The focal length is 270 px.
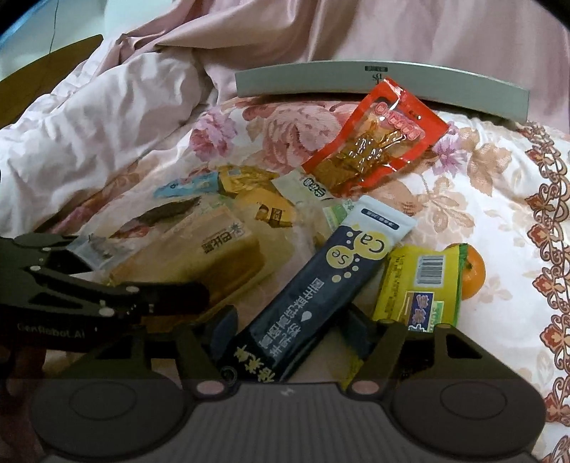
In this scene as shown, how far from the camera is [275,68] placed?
0.249m

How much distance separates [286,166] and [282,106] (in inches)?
3.04

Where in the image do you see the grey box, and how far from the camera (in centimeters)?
(356, 78), 21.8 centimeters

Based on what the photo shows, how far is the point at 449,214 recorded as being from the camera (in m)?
0.187

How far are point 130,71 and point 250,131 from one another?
9.30 inches

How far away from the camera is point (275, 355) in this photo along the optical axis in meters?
0.121

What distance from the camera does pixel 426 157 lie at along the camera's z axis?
8.24 inches

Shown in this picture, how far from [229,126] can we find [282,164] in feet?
0.361

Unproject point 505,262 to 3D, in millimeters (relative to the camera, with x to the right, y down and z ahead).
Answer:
(162, 11, 148)

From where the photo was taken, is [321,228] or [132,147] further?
[132,147]

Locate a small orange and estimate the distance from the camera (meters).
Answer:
(474, 270), 0.130 meters

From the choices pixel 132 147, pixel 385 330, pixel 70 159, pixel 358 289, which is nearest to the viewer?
pixel 385 330

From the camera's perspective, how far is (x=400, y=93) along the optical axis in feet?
0.653

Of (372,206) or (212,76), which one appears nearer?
(372,206)

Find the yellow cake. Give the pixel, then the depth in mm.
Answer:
(200,263), 141 mm

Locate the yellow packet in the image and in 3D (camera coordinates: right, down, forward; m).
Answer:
(420, 281), at (0.073, 0.018, 0.132)

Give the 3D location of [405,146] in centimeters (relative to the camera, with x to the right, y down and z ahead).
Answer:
(10.5, -9.1, 20.7)

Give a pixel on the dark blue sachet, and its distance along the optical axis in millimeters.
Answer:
(321, 285), 143 millimeters

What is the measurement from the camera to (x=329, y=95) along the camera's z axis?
10.32 inches

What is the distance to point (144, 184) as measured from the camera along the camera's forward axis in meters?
0.339

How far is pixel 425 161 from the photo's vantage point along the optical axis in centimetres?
21.1

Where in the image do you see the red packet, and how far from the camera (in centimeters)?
[374,142], 21.8 centimeters

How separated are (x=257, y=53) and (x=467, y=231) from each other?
1.491 feet
